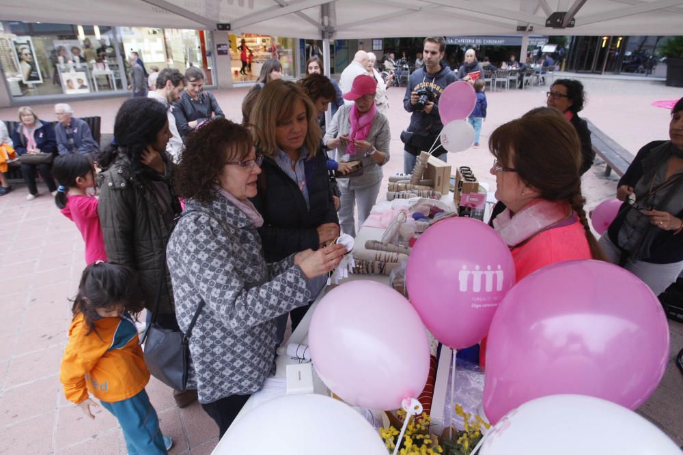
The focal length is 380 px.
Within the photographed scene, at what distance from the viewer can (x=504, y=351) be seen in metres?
0.88

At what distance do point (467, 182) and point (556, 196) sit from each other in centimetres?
160

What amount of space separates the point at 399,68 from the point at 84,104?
12.0 m

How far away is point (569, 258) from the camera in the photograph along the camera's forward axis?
3.58ft

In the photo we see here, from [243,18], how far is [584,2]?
108 inches

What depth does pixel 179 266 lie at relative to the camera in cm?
118

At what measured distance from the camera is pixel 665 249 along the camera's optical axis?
6.81 ft

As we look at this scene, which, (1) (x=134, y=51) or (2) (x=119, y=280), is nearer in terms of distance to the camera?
(2) (x=119, y=280)

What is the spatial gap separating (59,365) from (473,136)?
3406mm

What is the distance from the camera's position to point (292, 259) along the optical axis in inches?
59.9

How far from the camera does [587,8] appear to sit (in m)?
3.33

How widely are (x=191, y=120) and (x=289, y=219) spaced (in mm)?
3142

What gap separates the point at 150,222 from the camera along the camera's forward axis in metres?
1.77

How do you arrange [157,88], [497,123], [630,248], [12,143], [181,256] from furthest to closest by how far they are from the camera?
1. [497,123]
2. [12,143]
3. [157,88]
4. [630,248]
5. [181,256]

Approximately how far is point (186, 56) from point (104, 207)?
15.3 metres

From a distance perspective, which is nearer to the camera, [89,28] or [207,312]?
[207,312]

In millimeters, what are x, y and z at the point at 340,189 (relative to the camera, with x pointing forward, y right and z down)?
(3369, -9, -342)

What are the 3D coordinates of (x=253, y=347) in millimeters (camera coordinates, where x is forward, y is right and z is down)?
(1323, -311, 422)

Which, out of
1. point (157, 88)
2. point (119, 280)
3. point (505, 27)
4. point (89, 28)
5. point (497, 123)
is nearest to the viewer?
point (119, 280)

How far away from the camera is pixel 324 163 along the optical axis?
6.82ft

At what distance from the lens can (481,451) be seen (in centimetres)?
74

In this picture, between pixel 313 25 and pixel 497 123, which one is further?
pixel 497 123

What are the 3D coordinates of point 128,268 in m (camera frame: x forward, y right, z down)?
(1.67, -0.94, 0.18)
